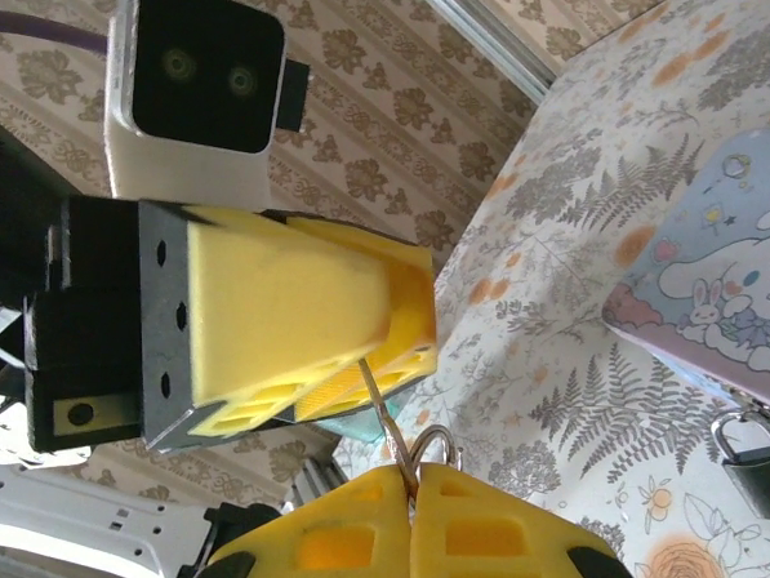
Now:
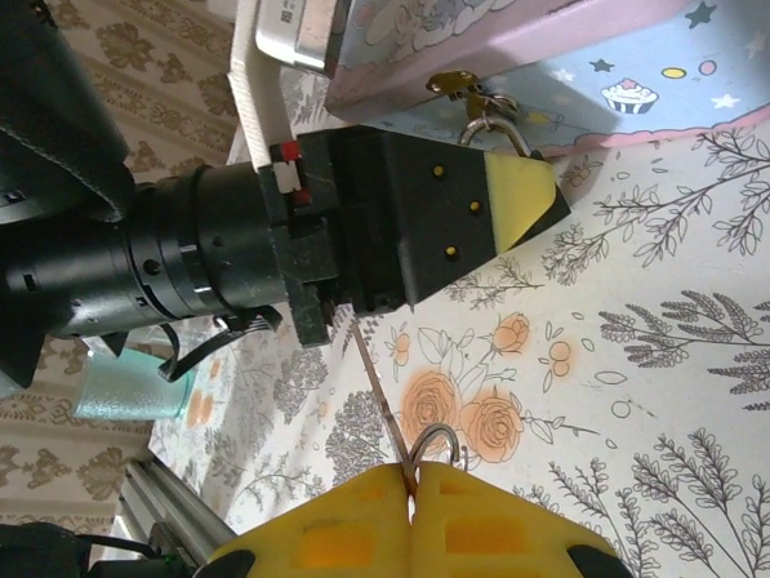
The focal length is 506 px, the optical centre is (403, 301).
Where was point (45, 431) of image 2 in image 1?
hidden
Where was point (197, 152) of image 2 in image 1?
[442, 207]
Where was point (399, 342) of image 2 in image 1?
[657, 495]
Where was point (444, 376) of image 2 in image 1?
[712, 556]
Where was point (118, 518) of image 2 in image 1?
[288, 503]
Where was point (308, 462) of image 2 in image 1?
hidden
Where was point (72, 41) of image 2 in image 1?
[375, 99]
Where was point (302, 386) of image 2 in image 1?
[526, 482]
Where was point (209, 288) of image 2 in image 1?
moved
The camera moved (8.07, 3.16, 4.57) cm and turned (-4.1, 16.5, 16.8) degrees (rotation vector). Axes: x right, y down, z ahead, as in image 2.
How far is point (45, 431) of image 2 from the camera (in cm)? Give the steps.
Same point in image 1: hidden, so can't triangulate
Depth ≈ 61.7 cm
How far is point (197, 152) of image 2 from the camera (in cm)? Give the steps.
Same point in image 1: (442, 207)
Lens distortion: small
Without the rotation = (442, 207) rotated by (4.1, -16.5, -16.8) degrees = (260, 180)
Parallax in x = 260 − 197 = 63 px
Pixels from centre = 260 − 403 = -143 px
Depth = (focal length × move right − pixels from centre × move ahead) ÷ parallax = (506 × 8.07 − (-143) × 4.57) ÷ 63 = (4083.42 − (-653.51)) ÷ 63 = 4736.93 ÷ 63 = 75.2 cm
